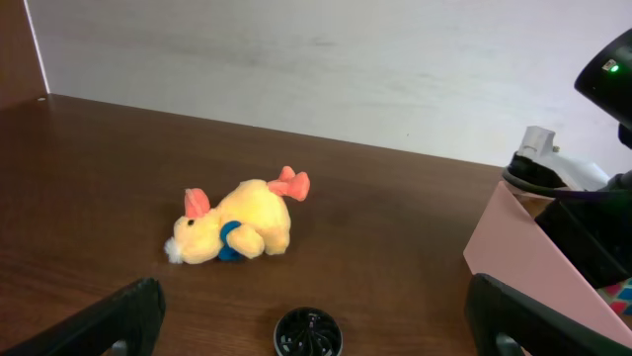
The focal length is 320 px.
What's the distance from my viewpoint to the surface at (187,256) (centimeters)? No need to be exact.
It's roughly 30 cm from the lens.

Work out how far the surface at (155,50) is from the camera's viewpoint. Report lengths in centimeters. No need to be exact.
That's 56 cm.

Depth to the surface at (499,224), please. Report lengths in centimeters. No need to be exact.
Looks like 32 cm.

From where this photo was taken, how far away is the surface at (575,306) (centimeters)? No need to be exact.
The surface at (575,306) sits about 22 cm away.

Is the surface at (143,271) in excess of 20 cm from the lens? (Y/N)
Y

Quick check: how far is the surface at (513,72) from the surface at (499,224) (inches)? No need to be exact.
Just about 14 in.

